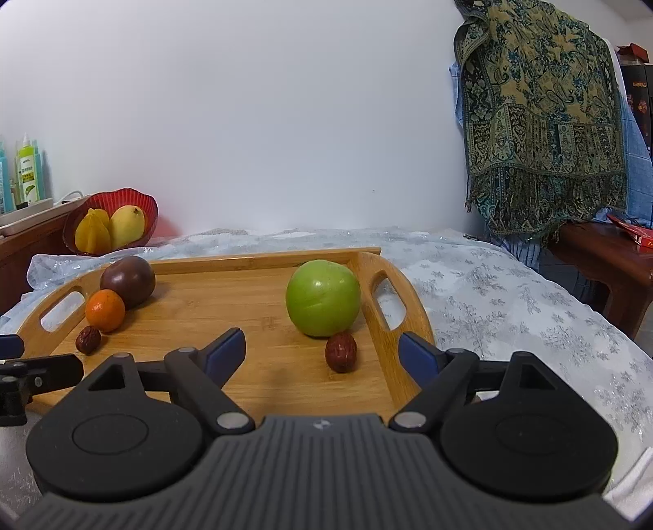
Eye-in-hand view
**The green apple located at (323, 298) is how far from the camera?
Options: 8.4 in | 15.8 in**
8.4 in

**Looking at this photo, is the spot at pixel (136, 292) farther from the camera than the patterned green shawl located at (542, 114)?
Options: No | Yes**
No

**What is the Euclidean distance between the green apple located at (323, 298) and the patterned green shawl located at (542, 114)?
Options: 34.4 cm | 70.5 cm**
70.5 cm

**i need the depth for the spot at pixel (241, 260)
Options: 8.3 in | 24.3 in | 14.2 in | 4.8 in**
14.2 in

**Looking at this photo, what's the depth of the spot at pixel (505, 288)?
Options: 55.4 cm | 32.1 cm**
32.1 cm

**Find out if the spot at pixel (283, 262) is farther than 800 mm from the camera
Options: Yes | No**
No

